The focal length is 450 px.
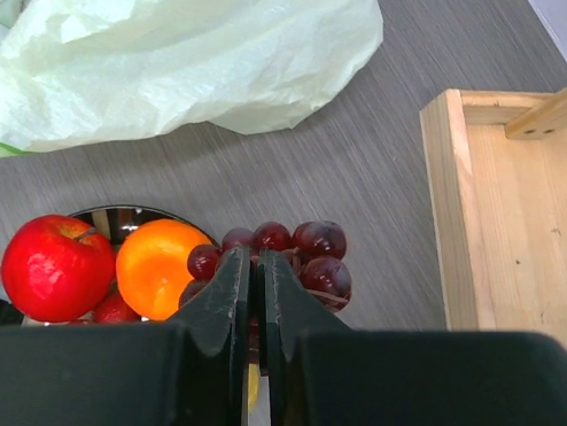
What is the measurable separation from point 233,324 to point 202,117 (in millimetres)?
250

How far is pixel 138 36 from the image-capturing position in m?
0.28

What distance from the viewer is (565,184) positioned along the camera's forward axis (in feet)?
1.62

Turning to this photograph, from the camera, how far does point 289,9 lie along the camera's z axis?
0.33 m

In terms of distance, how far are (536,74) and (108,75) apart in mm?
477

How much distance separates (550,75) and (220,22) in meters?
0.42

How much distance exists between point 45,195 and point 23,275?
11.6 centimetres

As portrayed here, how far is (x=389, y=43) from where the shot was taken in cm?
49.3

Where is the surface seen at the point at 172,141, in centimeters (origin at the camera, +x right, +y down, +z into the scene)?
(-10.5, -6.8, 42.3)

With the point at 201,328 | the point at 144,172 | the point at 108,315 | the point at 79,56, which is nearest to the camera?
the point at 201,328

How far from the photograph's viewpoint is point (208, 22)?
30.6cm

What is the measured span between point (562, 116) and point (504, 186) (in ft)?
0.28

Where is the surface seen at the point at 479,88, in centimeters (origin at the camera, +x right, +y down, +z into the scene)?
(21.8, -13.9, 50.5)

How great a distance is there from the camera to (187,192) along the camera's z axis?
1.365ft

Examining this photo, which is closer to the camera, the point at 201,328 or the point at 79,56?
the point at 201,328

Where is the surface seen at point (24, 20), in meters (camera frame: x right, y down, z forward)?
(-0.153, -0.114, 0.257)

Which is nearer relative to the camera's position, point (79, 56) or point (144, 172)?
point (79, 56)

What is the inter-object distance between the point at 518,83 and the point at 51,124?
489 millimetres

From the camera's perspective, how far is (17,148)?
0.905 ft

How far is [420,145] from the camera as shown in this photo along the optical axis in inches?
18.75

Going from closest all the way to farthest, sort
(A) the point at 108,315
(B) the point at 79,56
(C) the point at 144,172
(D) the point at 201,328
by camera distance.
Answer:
(D) the point at 201,328 < (B) the point at 79,56 < (A) the point at 108,315 < (C) the point at 144,172

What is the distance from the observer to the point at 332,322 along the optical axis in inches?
3.44
